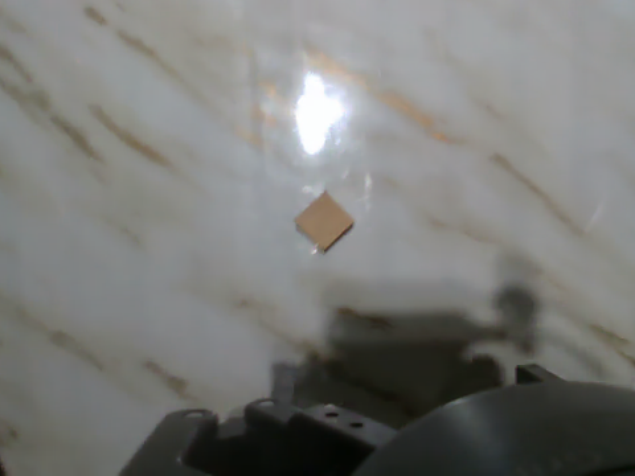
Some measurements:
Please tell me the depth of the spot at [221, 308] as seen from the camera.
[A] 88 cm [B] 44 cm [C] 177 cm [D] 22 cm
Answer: B
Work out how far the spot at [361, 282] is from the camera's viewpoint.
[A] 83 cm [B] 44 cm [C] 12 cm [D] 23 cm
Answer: B
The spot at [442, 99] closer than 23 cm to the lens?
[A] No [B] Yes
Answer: A
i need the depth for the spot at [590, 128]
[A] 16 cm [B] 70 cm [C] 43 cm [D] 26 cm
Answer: C
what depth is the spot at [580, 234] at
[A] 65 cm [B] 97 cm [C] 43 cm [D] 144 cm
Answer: C
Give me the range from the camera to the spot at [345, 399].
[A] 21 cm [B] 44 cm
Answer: B
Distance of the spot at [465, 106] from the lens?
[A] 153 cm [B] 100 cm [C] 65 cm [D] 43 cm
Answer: D
